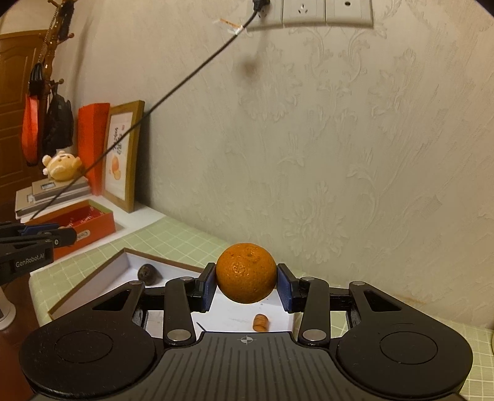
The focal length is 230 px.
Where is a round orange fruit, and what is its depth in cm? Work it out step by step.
Location: (246, 267)
Edges: (215, 273), (276, 273)
Span in the image = 276 - 215 = 61 px
Physical span ≈ 3.5 cm
Depth = focal length * physical span / span in the image = 230 * 3.5 / 61 = 13.2 cm
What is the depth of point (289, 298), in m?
0.098
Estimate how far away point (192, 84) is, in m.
0.499
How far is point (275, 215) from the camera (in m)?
0.480
